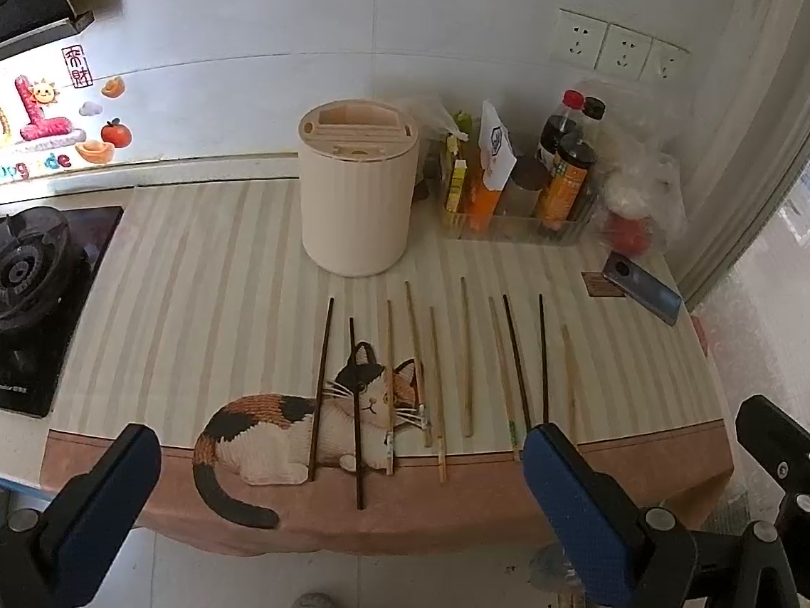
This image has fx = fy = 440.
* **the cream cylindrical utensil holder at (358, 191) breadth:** 13.8 cm
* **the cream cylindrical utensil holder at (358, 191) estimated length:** 23.6 cm
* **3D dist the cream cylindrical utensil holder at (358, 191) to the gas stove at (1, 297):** 57.4 cm
